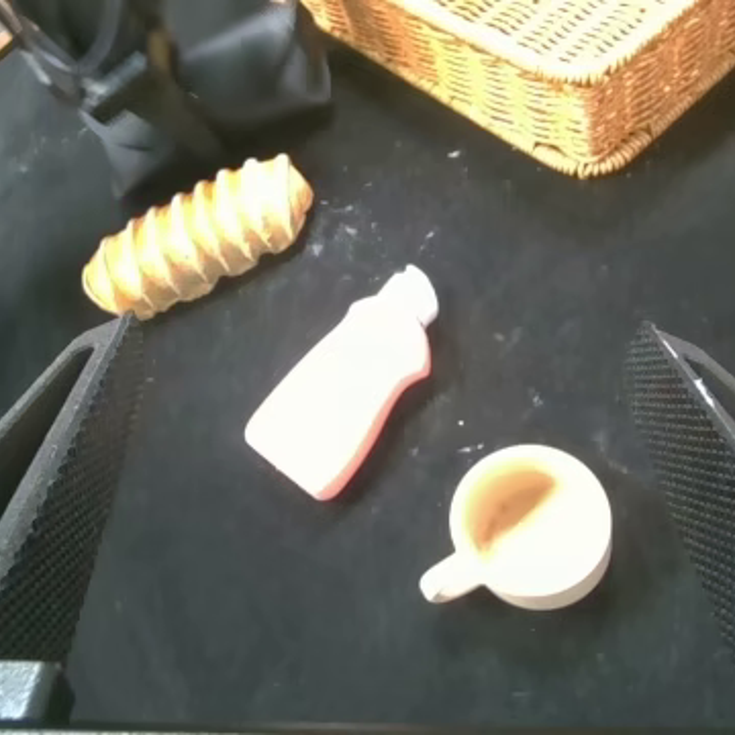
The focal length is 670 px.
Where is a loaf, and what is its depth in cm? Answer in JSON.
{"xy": [197, 233], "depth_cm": 37.8}
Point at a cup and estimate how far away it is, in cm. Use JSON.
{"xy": [527, 525], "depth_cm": 27.1}
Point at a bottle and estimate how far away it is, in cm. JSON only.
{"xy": [339, 388], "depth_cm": 30.3}
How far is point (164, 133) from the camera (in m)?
0.41
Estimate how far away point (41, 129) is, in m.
0.56
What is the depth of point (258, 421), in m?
0.31
